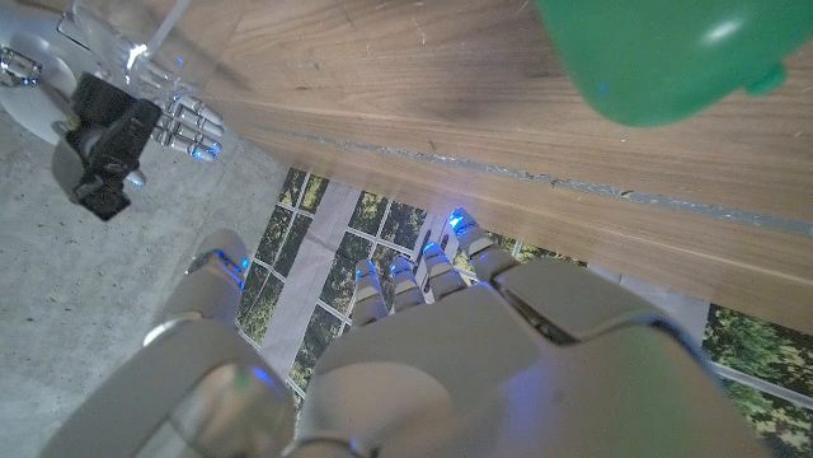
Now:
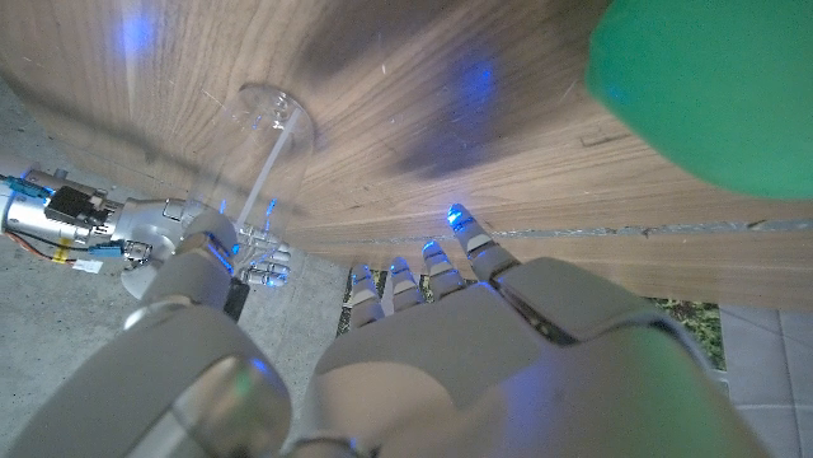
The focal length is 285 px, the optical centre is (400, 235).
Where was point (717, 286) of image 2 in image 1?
[592, 247]
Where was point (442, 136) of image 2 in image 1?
[404, 21]
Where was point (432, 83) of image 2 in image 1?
out of view
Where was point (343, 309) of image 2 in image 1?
[276, 208]
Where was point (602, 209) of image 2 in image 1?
[527, 151]
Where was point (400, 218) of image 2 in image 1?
[349, 115]
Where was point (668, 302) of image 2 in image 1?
[555, 255]
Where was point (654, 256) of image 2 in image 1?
[555, 209]
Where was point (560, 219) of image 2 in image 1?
[493, 153]
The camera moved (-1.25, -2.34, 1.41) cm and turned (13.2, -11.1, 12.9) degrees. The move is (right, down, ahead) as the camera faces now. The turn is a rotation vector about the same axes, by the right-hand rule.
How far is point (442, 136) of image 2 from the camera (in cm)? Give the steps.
Match in image 1: (404, 21)
Lens distortion: small, but non-square pixels can throw off triangulation
Depth by eye: about 20.2 cm
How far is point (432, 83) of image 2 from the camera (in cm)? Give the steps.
Match in image 1: out of view, so can't triangulate
Depth by eye: about 16.0 cm
